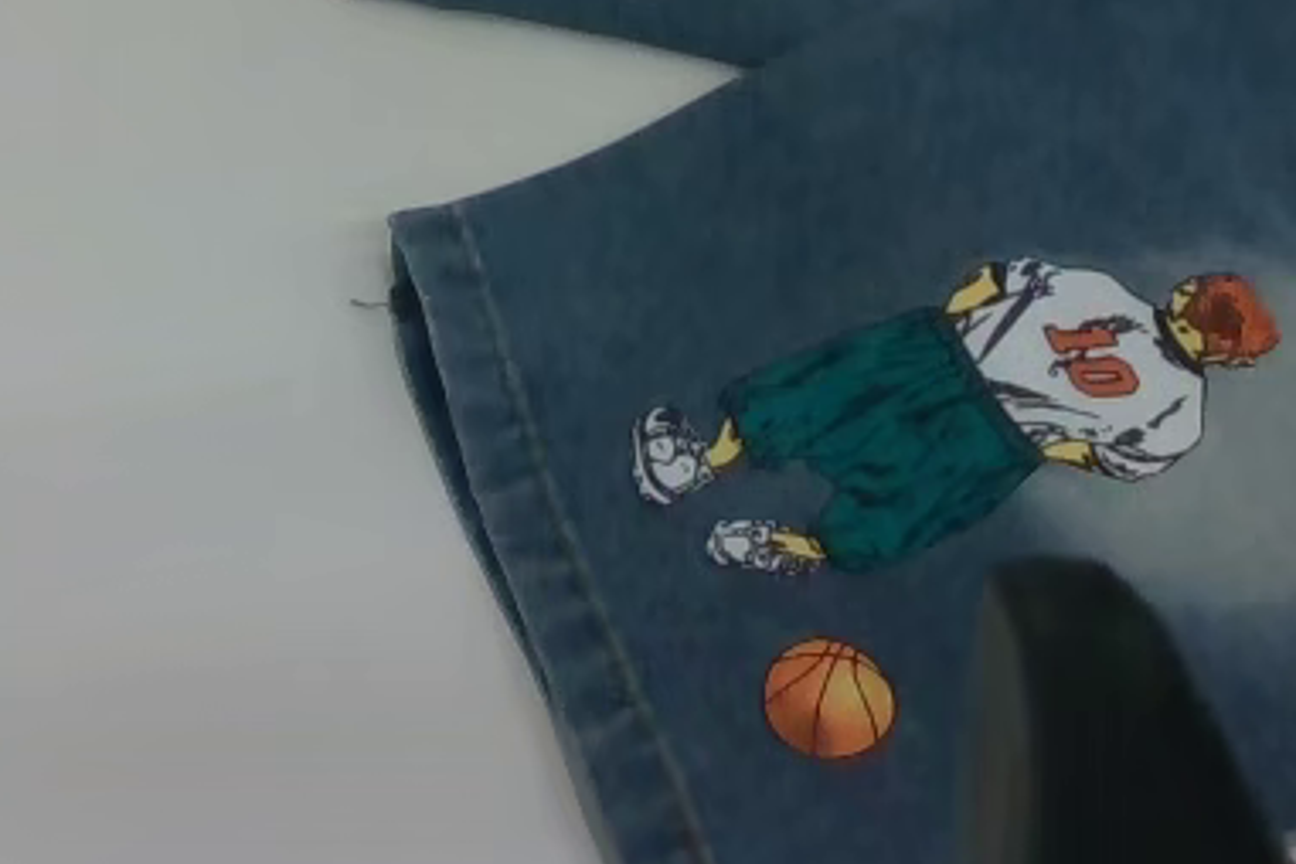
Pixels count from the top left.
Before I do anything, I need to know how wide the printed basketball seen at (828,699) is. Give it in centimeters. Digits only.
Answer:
2.7
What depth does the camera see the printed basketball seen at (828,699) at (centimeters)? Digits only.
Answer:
45.4
